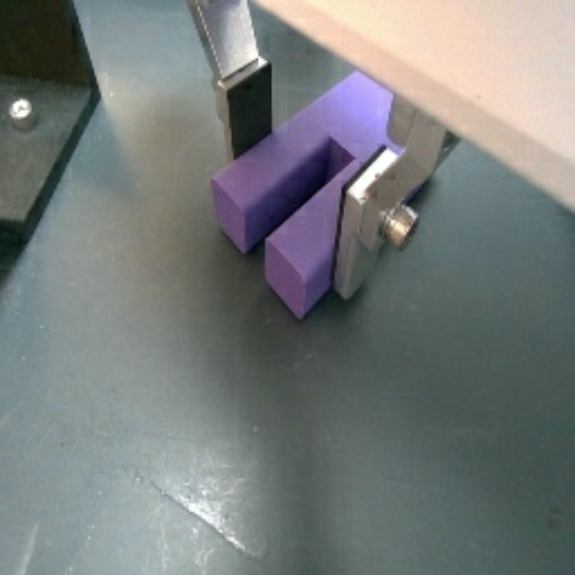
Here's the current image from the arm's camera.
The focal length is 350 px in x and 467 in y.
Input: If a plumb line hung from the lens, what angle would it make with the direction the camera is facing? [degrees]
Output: Around 34°
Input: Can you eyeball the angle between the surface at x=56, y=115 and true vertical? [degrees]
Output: Around 89°
